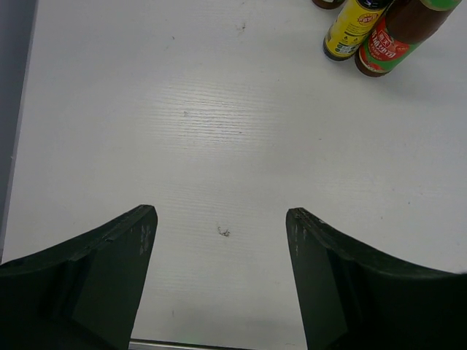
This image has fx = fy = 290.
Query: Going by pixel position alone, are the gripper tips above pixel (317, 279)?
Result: Yes.
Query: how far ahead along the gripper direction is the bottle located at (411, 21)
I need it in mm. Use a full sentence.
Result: The axial distance from the jaws to the bottle located at (411, 21) is 204 millimetres.
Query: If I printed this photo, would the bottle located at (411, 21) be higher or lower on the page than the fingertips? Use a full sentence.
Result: The bottle located at (411, 21) is higher in the photo.
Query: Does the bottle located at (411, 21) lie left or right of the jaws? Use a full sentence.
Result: Horizontally, the bottle located at (411, 21) is offset from the gripper to the right.
